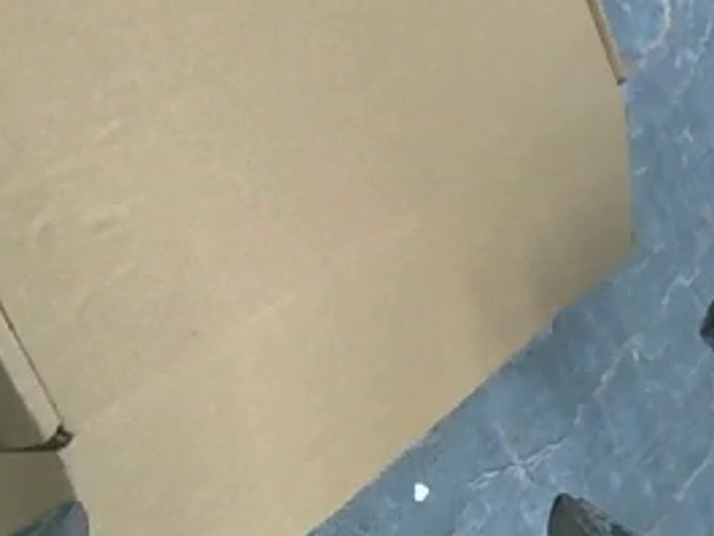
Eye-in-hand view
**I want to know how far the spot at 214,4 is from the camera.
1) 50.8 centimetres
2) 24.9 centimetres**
2)

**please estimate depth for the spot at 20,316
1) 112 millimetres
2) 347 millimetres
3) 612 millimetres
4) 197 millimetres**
4)

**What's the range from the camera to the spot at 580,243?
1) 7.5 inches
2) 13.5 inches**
2)

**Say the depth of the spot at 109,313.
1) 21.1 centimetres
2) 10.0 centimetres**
1)

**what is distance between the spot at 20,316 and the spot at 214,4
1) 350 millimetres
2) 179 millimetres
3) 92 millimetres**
3)

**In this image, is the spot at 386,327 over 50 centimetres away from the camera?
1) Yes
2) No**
2)

